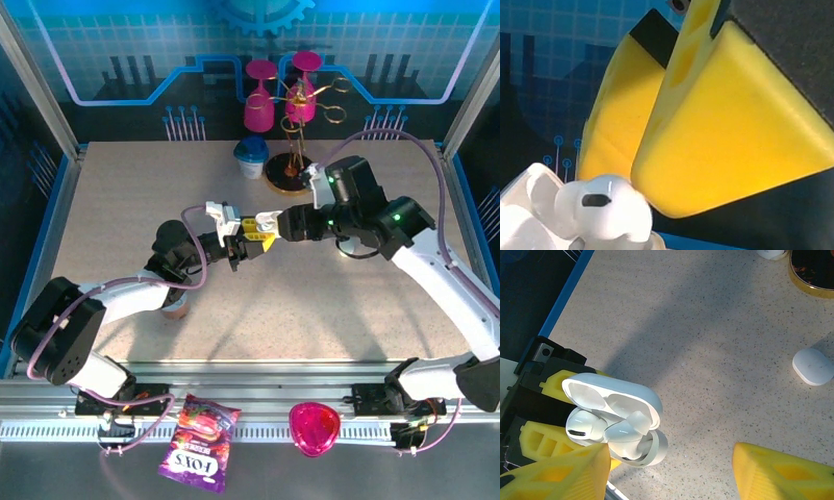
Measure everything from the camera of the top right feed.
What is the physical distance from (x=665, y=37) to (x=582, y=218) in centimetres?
10.0

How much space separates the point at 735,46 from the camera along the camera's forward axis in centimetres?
7.7

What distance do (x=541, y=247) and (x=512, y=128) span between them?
27.26 inches

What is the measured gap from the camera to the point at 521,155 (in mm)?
730

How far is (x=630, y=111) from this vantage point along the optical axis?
157mm

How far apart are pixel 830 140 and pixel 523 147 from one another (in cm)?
70.7

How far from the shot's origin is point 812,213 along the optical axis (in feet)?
2.258

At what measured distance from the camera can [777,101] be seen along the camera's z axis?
0.259 feet

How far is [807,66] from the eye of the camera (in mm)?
81

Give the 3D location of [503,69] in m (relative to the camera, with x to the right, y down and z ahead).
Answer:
(-0.280, -0.096, 0.701)

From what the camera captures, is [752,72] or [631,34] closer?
[752,72]

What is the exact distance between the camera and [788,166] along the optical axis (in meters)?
0.084

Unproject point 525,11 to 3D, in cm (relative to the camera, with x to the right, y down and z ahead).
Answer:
(-23.1, -18.5, 67.8)

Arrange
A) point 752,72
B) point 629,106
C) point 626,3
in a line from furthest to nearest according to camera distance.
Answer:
point 626,3 → point 629,106 → point 752,72

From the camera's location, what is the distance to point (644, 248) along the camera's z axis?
90 mm

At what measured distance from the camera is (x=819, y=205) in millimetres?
685

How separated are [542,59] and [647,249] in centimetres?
64.8

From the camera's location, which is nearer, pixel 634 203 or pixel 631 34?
pixel 634 203

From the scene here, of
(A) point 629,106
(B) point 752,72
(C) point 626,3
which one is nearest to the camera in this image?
(B) point 752,72

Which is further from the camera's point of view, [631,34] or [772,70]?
[631,34]

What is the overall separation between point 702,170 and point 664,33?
0.092m

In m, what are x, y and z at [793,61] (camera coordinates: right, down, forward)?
(0.023, -0.011, 0.080)
